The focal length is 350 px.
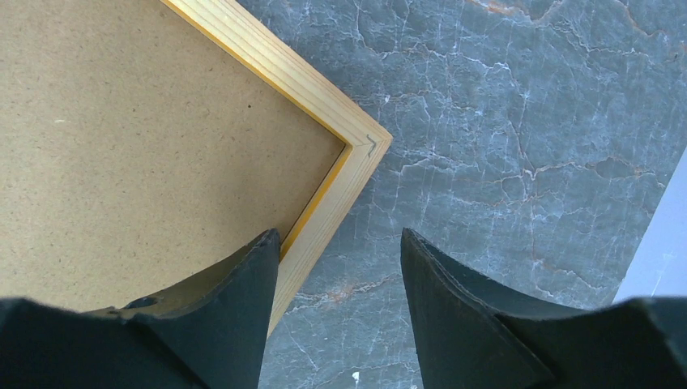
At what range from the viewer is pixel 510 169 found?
8.74 inches

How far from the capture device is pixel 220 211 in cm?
15.2

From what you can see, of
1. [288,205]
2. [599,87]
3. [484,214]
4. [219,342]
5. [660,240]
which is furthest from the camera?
[660,240]

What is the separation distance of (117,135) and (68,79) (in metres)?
0.023

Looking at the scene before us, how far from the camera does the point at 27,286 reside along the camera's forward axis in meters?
0.128

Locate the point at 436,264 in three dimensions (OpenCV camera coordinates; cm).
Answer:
(2.7, 2.0, 10.0)

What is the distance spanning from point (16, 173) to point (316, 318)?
13.9 cm

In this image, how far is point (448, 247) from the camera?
213mm

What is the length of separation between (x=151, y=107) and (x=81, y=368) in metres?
0.115

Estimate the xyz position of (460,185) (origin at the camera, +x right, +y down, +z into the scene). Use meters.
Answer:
(0.070, -0.006, 0.207)

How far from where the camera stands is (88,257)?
0.135 meters

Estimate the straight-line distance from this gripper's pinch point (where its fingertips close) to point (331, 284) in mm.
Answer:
46

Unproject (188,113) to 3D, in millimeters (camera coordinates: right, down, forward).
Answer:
(-61, -33, 139)

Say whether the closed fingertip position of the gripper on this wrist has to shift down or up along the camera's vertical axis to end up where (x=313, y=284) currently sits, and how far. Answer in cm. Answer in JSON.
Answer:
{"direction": "down", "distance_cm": 2.8}

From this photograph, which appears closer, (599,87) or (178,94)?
(178,94)

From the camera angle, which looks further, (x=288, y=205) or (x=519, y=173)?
(x=519, y=173)

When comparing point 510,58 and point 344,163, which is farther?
point 510,58

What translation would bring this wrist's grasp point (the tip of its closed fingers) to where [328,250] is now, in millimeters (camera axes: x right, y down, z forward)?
(-6, 11, 30)

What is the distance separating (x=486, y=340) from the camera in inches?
2.40

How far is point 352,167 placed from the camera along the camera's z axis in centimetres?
17.0

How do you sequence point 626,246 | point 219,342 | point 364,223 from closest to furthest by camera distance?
point 219,342, point 364,223, point 626,246

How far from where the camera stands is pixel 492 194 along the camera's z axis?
0.220 m

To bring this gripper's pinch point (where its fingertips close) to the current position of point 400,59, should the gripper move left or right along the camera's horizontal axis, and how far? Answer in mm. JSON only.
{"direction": "right", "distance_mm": 30}

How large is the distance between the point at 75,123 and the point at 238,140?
5.7cm

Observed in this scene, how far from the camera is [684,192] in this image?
0.325 meters

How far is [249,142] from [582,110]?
0.227m

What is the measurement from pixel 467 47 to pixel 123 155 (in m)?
0.174
